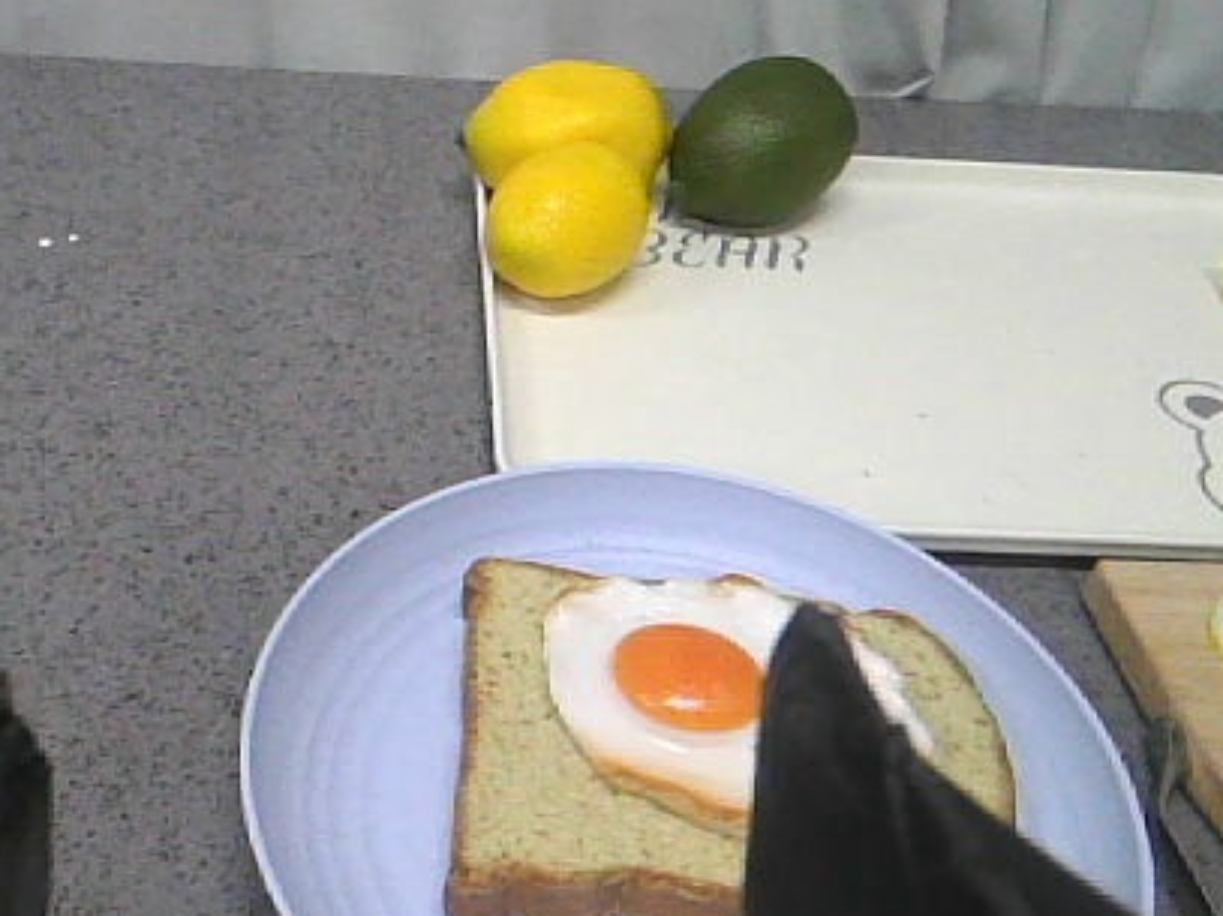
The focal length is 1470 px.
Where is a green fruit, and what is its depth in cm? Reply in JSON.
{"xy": [767, 136], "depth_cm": 60.7}
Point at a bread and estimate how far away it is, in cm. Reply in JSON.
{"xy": [554, 848], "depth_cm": 35.6}
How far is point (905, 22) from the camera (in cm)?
74.7
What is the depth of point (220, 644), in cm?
43.4
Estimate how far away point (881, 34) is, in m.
0.757
